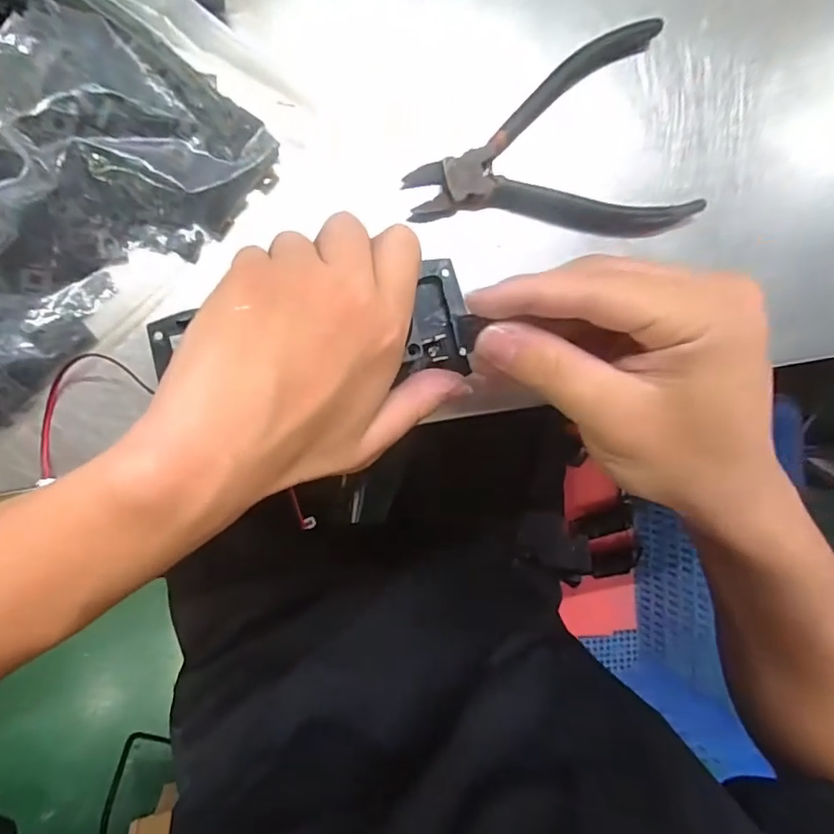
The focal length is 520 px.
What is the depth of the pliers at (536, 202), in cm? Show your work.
Edge pixels: (415, 208), (705, 208)
True span across the view ≈ 14.2 cm
Apparent span = 705 - 415 = 290 px
Depth = focal length · true span / apparent span = 520 · 14.2 / 290 = 25.5 cm
